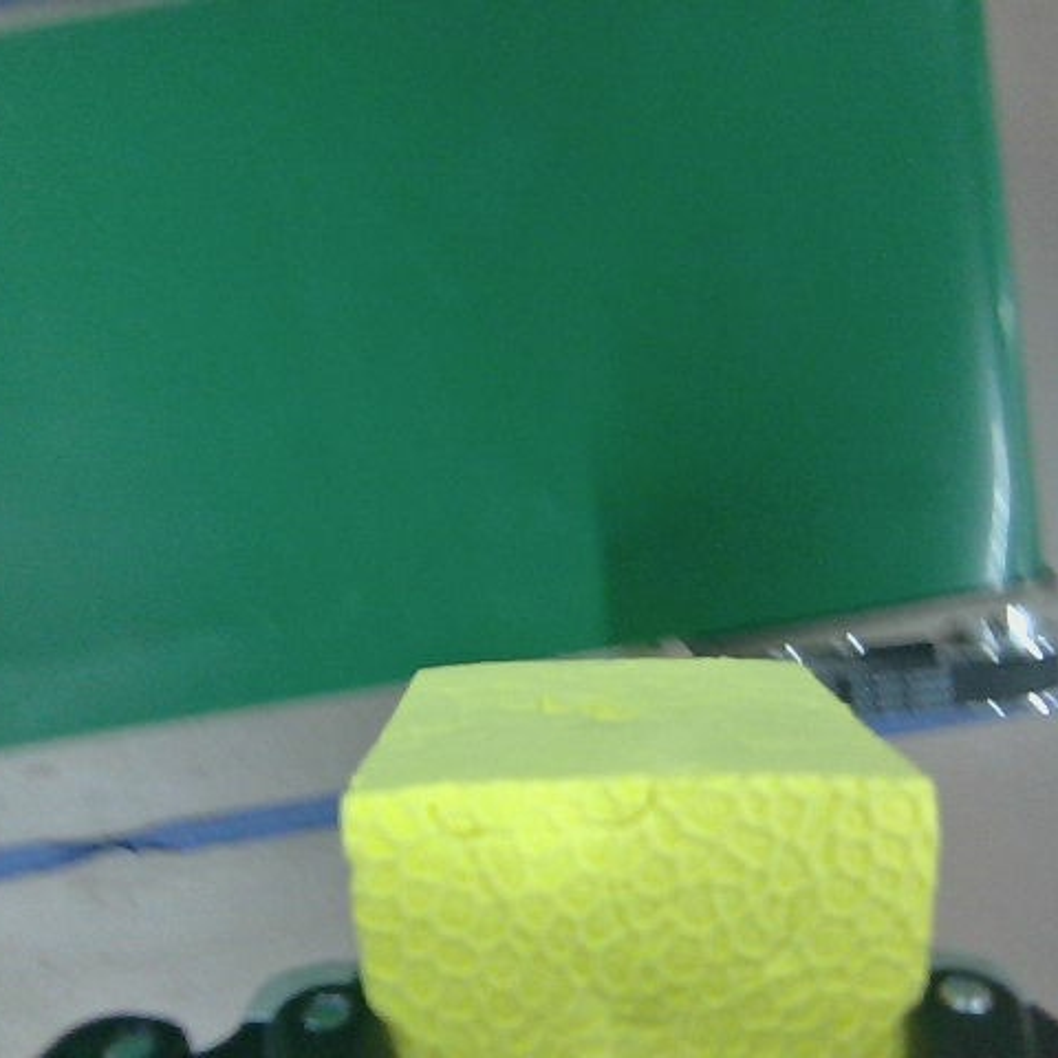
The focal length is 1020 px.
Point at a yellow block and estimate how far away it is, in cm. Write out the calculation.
Position in the image: (657, 858)
Edges: (349, 858), (935, 858)
Apparent size = 935 - 349 = 586 px
True size ≈ 6.5 cm
Distance from the camera = focal length * true size / apparent size = 1020 * 6.5 / 586 = 11.3 cm
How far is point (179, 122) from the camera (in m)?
0.204
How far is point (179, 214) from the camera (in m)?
0.206
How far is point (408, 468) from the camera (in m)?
0.214
